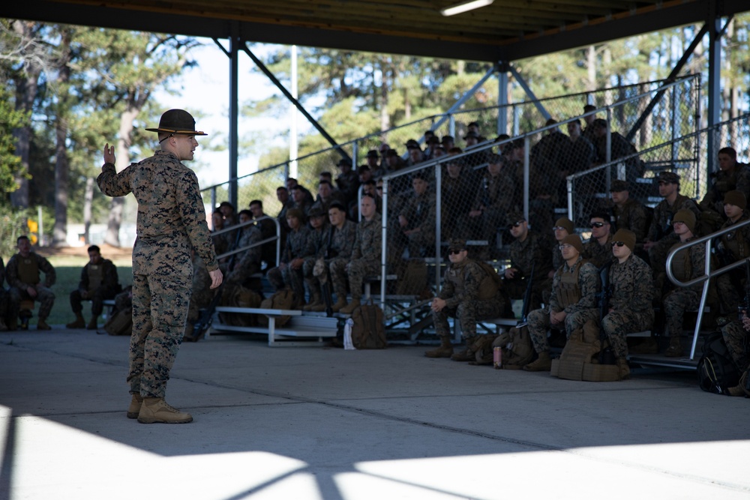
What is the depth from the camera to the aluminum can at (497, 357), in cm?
942.2
